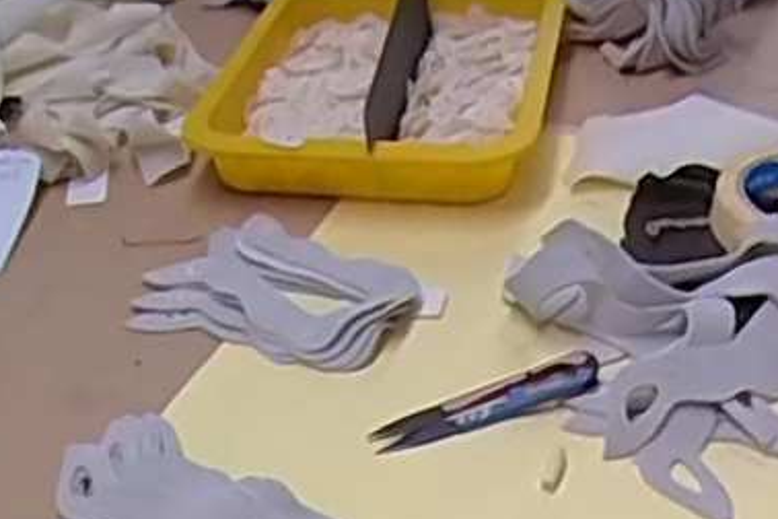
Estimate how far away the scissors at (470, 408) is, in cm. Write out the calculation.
Edges: (377, 450), (599, 364)
True span across the line of sight ≈ 10.2 cm
Span in the image = √((599 - 377)² + (450 - 364)²) = 238 px
Focal length ≈ 1160 px
Depth = focal length × true span / span in the image = 1160 × 10.2 / 238 = 49.7 cm
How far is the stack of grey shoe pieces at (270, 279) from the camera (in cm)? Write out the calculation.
Edges: (145, 274), (389, 330)
True span across the line of sight ≈ 12.8 cm
Span in the image = √((389 - 145)² + (330 - 274)²) = 250 px
Depth = focal length × true span / span in the image = 1160 × 12.8 / 250 = 59.4 cm
